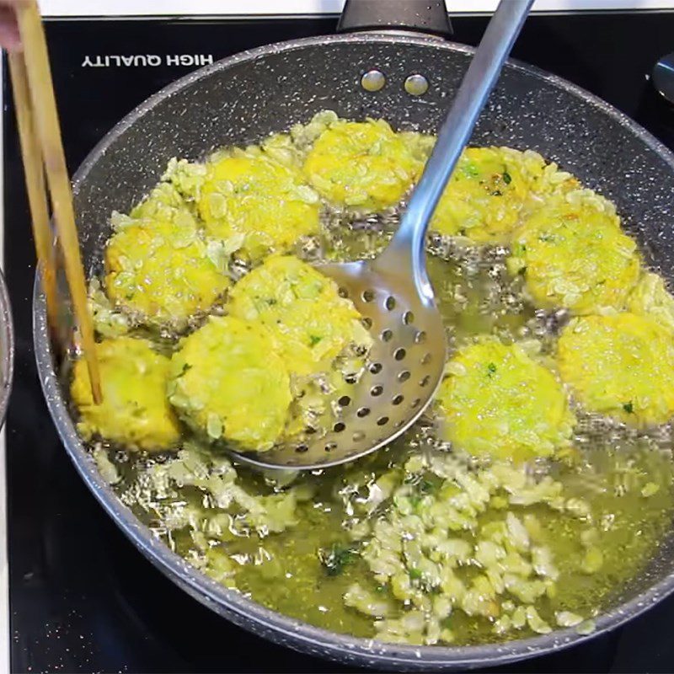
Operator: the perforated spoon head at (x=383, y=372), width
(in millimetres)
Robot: 110 millimetres
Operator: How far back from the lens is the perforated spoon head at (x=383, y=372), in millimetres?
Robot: 748 millimetres
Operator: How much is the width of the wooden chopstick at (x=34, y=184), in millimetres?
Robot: 8 millimetres
